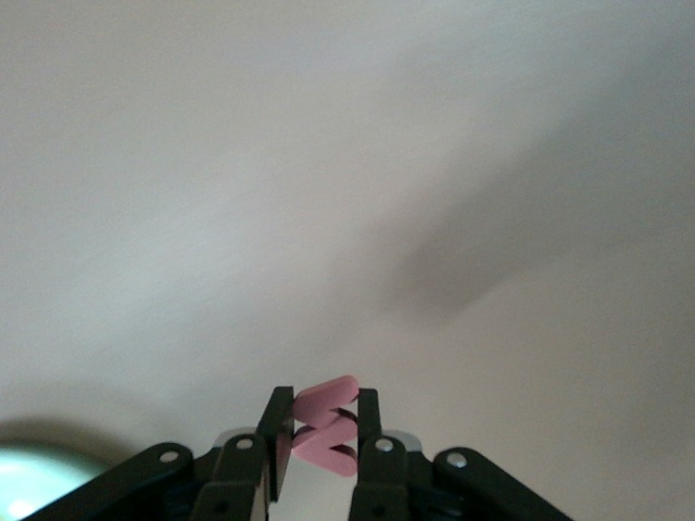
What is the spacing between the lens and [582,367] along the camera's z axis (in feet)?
0.773

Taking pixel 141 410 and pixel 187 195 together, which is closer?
pixel 187 195

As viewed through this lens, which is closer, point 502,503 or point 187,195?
point 502,503

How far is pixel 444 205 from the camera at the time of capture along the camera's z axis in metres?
0.216

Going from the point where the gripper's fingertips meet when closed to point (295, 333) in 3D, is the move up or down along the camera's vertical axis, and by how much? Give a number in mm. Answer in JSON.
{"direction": "up", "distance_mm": 23}

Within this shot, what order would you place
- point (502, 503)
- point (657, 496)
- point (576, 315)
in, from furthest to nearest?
point (657, 496)
point (576, 315)
point (502, 503)

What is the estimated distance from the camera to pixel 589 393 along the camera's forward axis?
0.786 ft

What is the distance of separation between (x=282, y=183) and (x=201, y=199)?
45 millimetres

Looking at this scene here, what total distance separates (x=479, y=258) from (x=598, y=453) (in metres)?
0.143

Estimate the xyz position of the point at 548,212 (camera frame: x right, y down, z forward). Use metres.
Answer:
(0.101, -0.027, 0.214)

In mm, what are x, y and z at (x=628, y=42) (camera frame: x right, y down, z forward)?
(128, -103, 192)

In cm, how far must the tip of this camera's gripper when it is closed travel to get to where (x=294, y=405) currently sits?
2.1

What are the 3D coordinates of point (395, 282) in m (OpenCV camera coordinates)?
(0.024, 0.009, 0.229)

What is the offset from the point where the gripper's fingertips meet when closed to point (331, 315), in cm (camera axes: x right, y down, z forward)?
(0.0, -3.4, 7.1)

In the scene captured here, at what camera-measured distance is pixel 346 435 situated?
0.148 metres

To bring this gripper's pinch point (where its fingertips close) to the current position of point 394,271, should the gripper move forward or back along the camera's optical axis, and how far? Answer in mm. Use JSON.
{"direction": "forward", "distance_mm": 63}

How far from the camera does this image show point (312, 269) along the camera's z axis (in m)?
0.229

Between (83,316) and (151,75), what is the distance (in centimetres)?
14.2

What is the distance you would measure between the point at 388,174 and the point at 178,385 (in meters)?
0.176

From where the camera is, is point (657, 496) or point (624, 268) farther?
point (657, 496)

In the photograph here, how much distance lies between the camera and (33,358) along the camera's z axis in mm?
254

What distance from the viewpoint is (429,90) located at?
202 millimetres

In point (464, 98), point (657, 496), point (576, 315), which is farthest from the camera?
point (657, 496)

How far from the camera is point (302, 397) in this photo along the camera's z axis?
5.89 inches

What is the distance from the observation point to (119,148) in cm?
21.8

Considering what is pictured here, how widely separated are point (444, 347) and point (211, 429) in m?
0.152

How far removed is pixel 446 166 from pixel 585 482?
0.691ft
